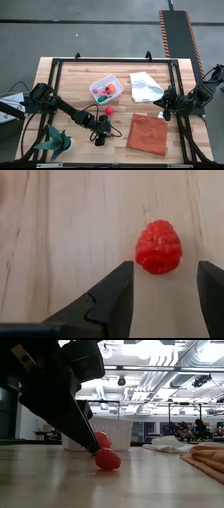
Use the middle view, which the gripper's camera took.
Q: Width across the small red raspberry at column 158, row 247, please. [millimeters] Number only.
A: 23
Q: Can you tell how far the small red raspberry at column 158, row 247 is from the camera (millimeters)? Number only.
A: 121
